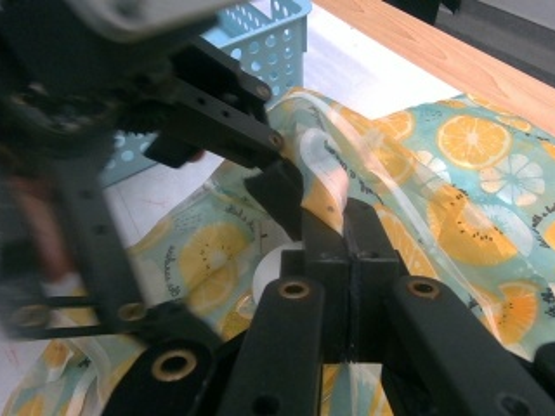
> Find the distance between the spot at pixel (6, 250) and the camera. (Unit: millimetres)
roughly 91 millimetres
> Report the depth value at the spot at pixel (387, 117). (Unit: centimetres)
roughly 30.9 centimetres
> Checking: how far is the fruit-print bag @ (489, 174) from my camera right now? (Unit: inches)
roughly 10.5 inches
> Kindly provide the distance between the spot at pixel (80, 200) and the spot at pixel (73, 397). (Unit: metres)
roughly 0.160 metres
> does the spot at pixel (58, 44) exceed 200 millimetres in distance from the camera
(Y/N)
N
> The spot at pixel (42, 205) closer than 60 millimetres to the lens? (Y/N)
N
